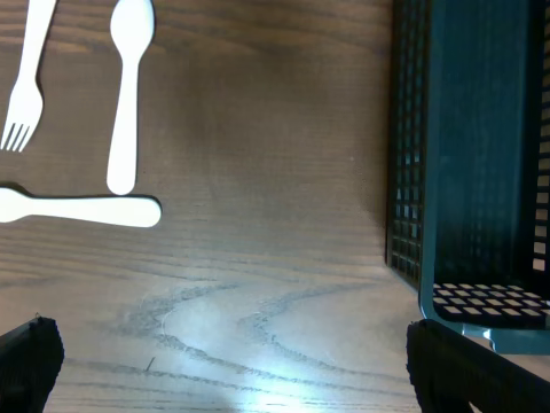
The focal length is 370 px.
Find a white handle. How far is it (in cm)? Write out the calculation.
Location: (117, 211)
Edge pixels: (31, 212), (160, 212)
Size in the image = 160 - 31 = 129 px
Actual size ≈ 10.4 cm
Distance = focal length · actual size / size in the image = 370 · 10.4 / 129 = 29.8 cm
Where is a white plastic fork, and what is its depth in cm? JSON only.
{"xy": [25, 99], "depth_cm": 29.3}
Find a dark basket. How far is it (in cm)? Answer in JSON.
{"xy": [489, 225], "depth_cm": 29.1}
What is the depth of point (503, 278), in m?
0.292
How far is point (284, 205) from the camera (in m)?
0.295
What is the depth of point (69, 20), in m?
0.292
